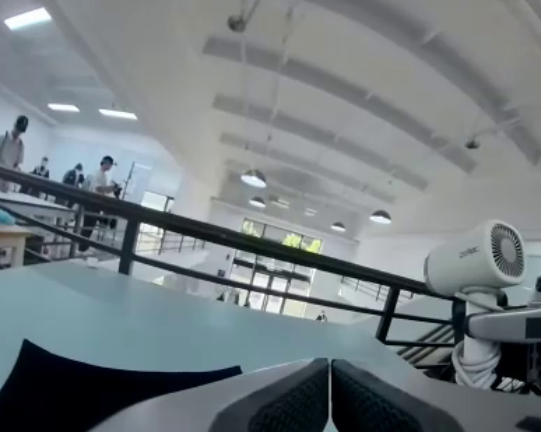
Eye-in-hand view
i need the depth for the spot at [290, 344]
(Unit: feet) Number only.
1.7
Which has the larger depth value, the spot at [193, 373] or the spot at [396, 210]?
spot at [396, 210]
Say how far the spot at [396, 210] is from the spot at [203, 98]. (Unit: feet) Number only.
20.0
Would the spot at [203, 98] be more than 8 feet from the camera in this shot? True or false?
true
Depth to the spot at [274, 209], please. (Unit: feet) Number only.
23.4
